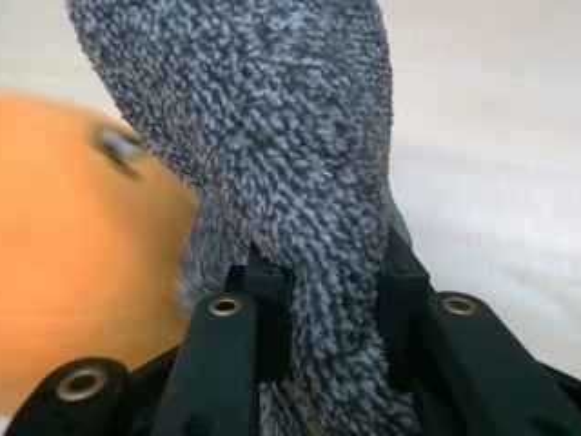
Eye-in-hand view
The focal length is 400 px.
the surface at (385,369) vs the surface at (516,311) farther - The surface at (516,311)
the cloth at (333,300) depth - 75 millimetres
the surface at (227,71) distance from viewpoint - 78 millimetres
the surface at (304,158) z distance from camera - 76 millimetres
